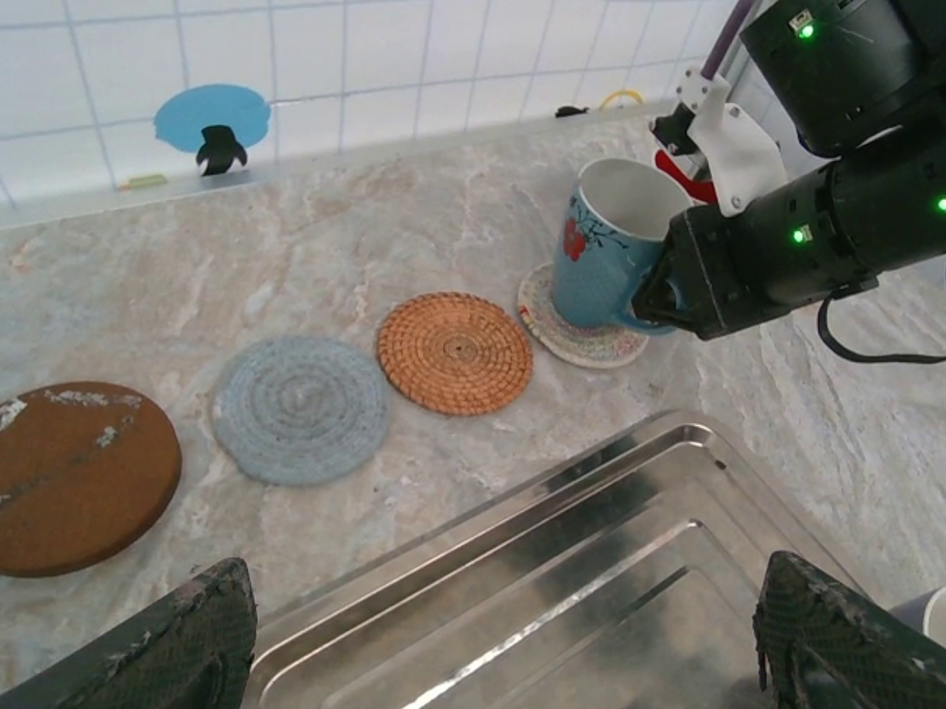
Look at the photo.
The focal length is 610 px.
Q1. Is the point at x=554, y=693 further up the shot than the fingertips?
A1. No

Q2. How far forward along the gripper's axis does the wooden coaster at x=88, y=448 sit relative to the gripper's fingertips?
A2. Approx. 19.8 cm

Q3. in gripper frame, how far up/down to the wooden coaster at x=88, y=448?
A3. 10.9 cm down

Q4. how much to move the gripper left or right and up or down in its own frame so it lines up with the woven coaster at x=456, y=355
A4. 3.1 cm to the left, 10.7 cm down

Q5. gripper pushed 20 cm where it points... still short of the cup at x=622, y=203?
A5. Yes

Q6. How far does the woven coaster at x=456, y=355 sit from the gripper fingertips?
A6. Approx. 33.1 cm

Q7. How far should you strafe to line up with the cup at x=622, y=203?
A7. 8.6 cm to the right

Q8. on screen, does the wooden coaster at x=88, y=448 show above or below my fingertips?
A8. Above

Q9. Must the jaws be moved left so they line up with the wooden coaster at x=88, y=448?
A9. Yes

